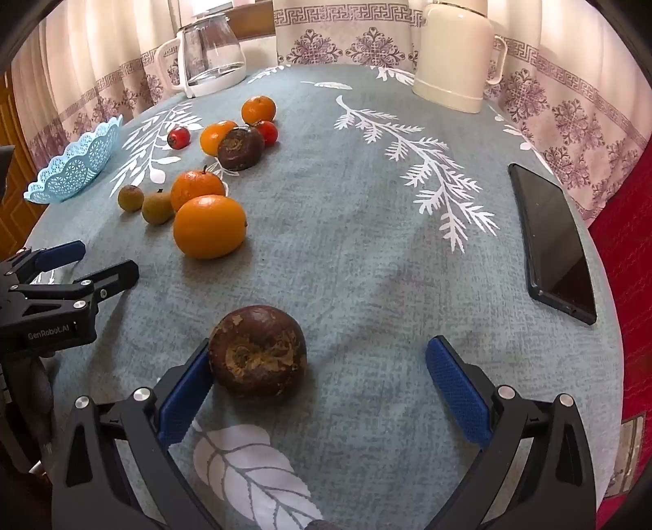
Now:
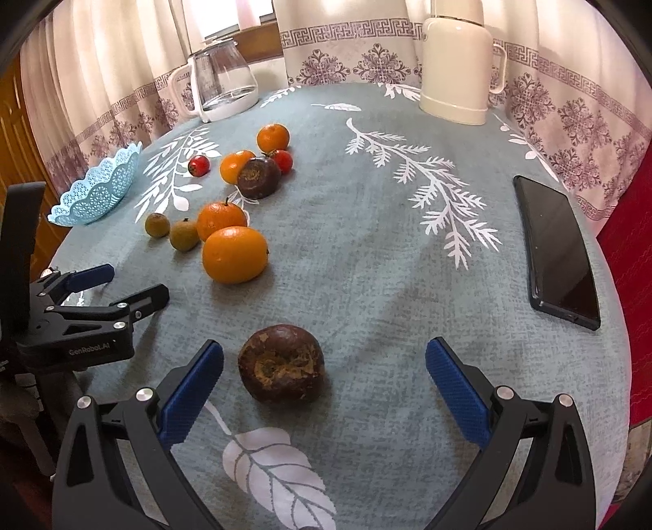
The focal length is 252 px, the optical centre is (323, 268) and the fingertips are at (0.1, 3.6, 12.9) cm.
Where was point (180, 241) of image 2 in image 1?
[153, 214]
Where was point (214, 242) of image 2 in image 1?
[187, 211]
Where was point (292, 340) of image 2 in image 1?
[269, 325]
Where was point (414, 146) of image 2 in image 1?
[407, 126]
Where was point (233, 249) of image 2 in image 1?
[207, 219]
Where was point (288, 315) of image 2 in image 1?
[267, 295]
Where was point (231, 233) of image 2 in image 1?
[206, 201]
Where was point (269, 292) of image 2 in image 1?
[246, 269]
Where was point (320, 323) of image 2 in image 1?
[302, 305]
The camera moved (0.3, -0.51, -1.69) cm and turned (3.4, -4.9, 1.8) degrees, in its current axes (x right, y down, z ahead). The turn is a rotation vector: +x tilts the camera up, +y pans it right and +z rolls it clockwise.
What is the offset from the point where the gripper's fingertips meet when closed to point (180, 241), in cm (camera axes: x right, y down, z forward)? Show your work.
In image 1: (153, 214)
Lens distortion: too large to triangulate
Depth ≈ 18.5 cm
Right of the camera ≈ -11.9 cm
Down from the camera ≈ -2.2 cm
Offset = (right, down, depth) - fingertips = (-11.9, -2.2, 18.5) - (0.1, 3.6, 12.9) = (-12.0, -5.8, 5.6) cm
Between the fingers? no
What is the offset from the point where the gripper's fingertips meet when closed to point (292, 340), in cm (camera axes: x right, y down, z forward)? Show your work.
In image 1: (269, 325)
Lens distortion: small
Without the rotation = (269, 325) rotated by (-3.4, 4.9, -1.8) degrees = (293, 341)
Parallax in x = 293 - 292 = 1 px, too small to triangulate
Depth ≈ 10.7 cm
Right of the camera ≈ -1.4 cm
Down from the camera ≈ 3.2 cm
Offset = (right, down, depth) - fingertips = (-1.4, 3.2, 10.7) - (0.1, 3.6, 12.9) = (-1.5, -0.4, -2.2) cm
Between the fingers? maybe
